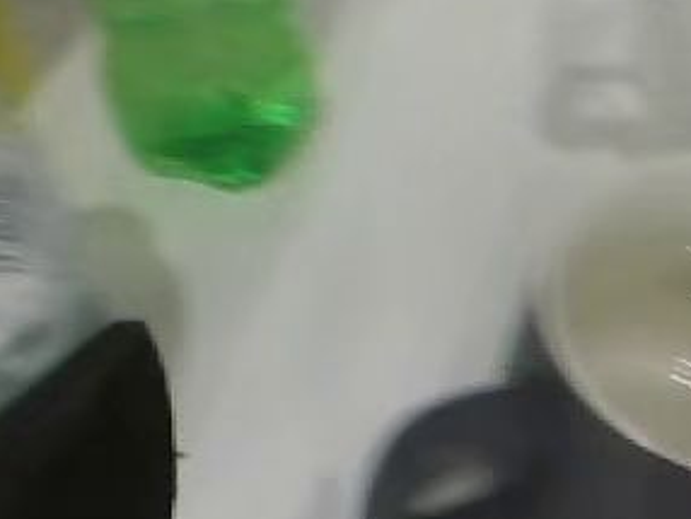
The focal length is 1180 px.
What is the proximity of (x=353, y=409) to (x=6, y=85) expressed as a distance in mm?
144

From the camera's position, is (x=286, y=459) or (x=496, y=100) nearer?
(x=286, y=459)

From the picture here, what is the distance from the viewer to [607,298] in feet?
0.86

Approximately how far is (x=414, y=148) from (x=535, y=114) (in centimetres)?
4.1

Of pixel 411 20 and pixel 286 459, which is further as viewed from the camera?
pixel 411 20

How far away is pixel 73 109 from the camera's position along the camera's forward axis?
0.37 m

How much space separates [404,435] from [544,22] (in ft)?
0.67

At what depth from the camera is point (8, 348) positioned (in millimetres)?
217

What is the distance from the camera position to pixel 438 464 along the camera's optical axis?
22.5cm

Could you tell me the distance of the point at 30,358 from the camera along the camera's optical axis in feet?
0.72

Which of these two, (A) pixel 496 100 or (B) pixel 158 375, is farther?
(A) pixel 496 100

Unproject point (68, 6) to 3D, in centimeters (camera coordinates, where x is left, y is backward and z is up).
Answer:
(9.1, -40.4, 8.4)

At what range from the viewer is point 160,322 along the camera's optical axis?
12.78 inches

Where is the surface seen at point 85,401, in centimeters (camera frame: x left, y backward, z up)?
(2.1, -10.3, -1.2)

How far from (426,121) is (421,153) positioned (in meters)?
0.01

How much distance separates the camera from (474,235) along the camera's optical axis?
33.8cm

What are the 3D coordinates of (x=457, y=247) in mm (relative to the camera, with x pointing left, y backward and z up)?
(-32, -335, 3)

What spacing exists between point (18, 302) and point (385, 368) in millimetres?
120

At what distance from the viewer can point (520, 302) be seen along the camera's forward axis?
0.32 meters

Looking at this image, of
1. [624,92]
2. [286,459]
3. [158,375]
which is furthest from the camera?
[624,92]

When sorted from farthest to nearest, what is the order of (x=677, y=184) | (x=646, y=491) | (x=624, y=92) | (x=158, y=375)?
(x=624, y=92), (x=677, y=184), (x=646, y=491), (x=158, y=375)

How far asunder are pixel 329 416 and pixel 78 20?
0.567 feet

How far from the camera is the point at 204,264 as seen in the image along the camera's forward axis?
1.100 feet
